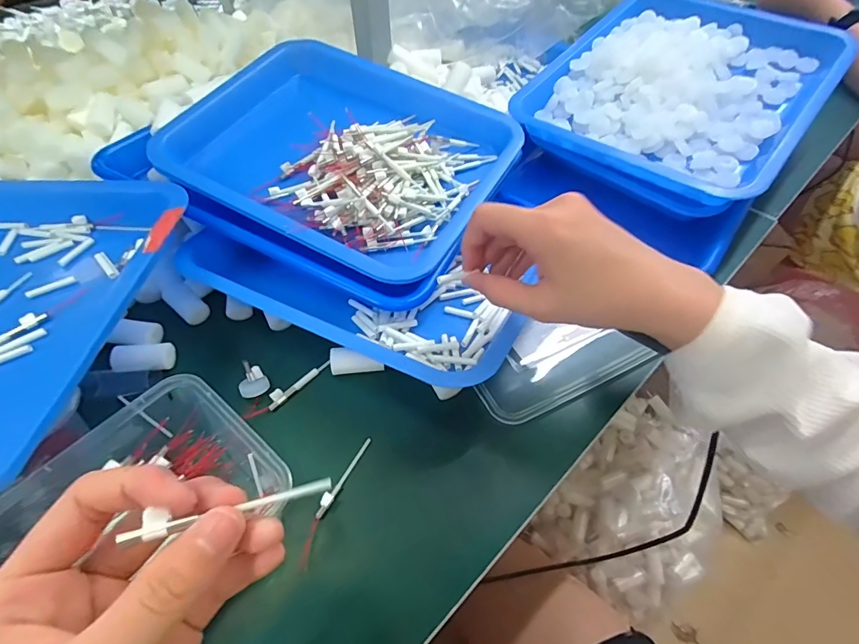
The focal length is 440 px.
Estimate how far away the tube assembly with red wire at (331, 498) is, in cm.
28.9
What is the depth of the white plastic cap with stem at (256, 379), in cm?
33.0
